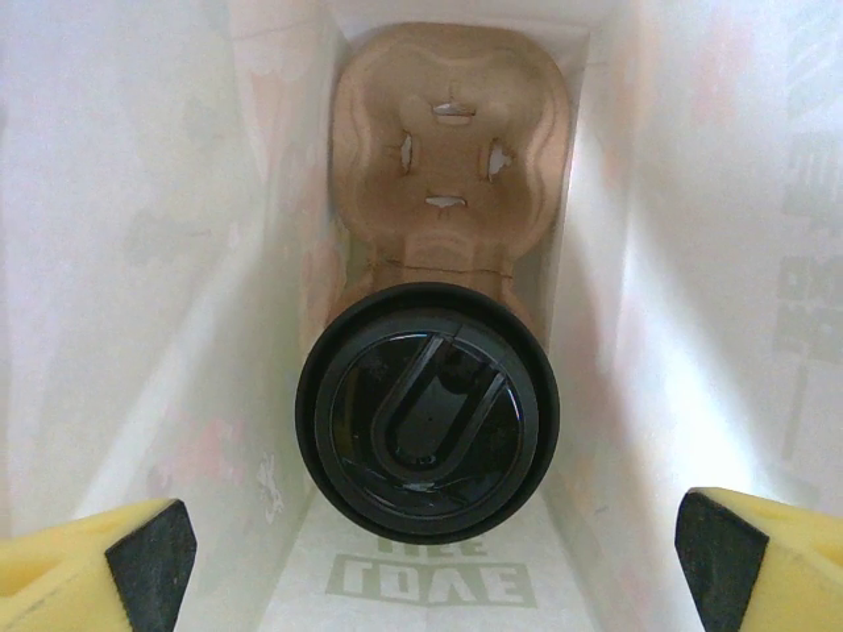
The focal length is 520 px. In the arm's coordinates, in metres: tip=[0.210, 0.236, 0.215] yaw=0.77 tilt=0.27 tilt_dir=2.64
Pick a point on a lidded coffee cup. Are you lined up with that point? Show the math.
Lidded coffee cup: at (427, 403)
Spot straight below the gripper: (450, 397)
Offset right in the image: about -0.007 m
Offset up in the image: about -0.002 m
Image right, in the arm's axes = (cos(yaw), sin(yaw)) = (cos(0.77), sin(0.77)) = (0.718, 0.696)
Image up, in the arm's axes = (-sin(yaw), cos(yaw)) = (-0.696, 0.718)
Move = offset right * image right + offset up * image up = -0.007 * (0.718, 0.696) + (-0.002) * (-0.696, 0.718) = (-0.004, -0.006) m
Target = tip + move = (0.210, 0.236) + (-0.004, -0.006) = (0.206, 0.230) m
Distance to move = sqrt((-0.004)^2 + (-0.006)^2) = 0.007 m
Lined up (within 0.02 m)? 0.007 < 0.02, so yes
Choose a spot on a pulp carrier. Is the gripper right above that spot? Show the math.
Pulp carrier: at (448, 158)
Spot straight below the gripper: (450, 397)
Offset right in the image: about -0.004 m
Offset up in the image: about 0.088 m
Image right, in the arm's axes = (cos(yaw), sin(yaw)) = (cos(0.77), sin(0.77)) = (0.718, 0.696)
Image up, in the arm's axes = (-sin(yaw), cos(yaw)) = (-0.696, 0.718)
Move = offset right * image right + offset up * image up = -0.004 * (0.718, 0.696) + 0.088 * (-0.696, 0.718) = (-0.064, 0.060) m
Target = tip + move = (0.210, 0.236) + (-0.064, 0.060) = (0.146, 0.296) m
Distance to move = sqrt((-0.064)^2 + 0.060^2) = 0.088 m
Lined up (within 0.02 m)? 0.088 >= 0.02, so no
